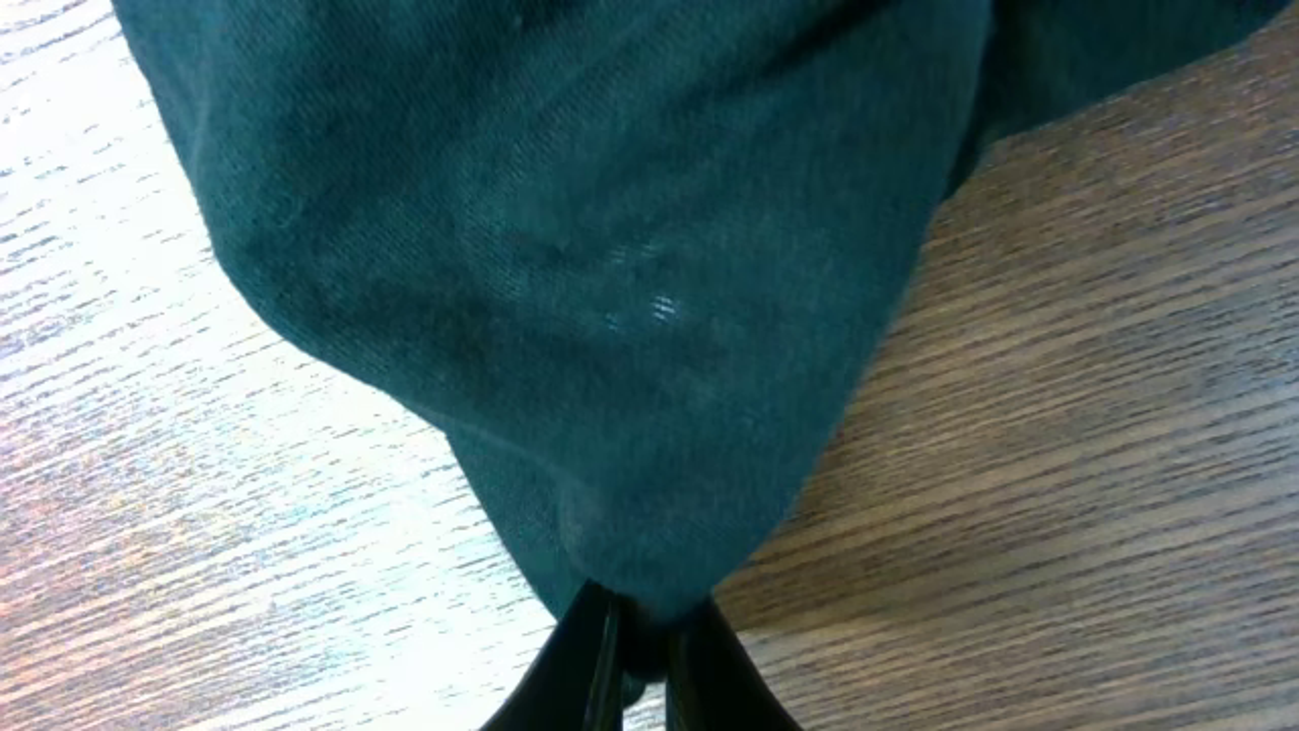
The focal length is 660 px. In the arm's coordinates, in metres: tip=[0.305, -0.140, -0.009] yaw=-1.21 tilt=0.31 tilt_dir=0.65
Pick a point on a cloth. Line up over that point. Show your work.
Cloth: at (571, 206)
Going straight down, the gripper lands at: (642, 599)
Gap right in the image ≈ -0.007 m
Gap up in the image ≈ 0.054 m
Image right, in the arm's axes = (cos(yaw), sin(yaw)) = (cos(-1.21), sin(-1.21)) = (0.353, -0.936)
Image up, in the arm's axes = (-sin(yaw), cos(yaw)) = (0.936, 0.353)
Move = gap right * image right + gap up * image up = -0.007 * (0.353, -0.936) + 0.054 * (0.936, 0.353) = (0.048, 0.026) m
Target = tip + move = (0.305, -0.140) + (0.048, 0.026) = (0.353, -0.114) m
Length of the move = sqrt(0.048^2 + 0.026^2) = 0.055 m
Lined up already (within 0.02 m)? 0.055 >= 0.02, so no
